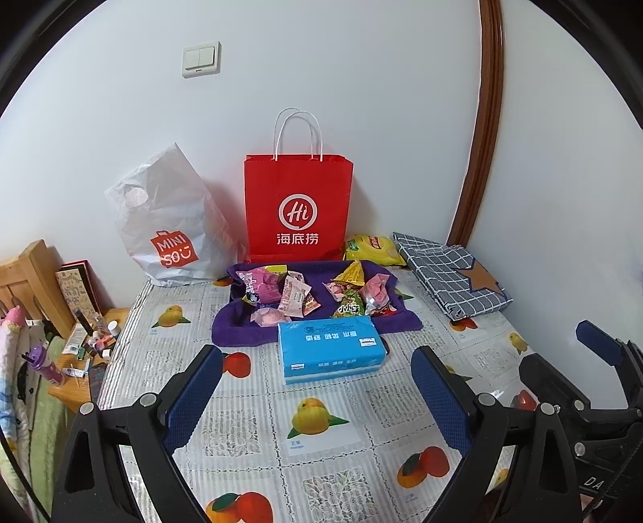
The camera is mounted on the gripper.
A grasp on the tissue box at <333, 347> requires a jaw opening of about 9 cm.
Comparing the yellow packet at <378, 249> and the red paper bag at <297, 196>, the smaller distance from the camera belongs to the red paper bag.
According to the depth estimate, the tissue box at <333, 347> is 35 cm from the camera.
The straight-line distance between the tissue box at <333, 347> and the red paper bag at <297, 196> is 32 cm.
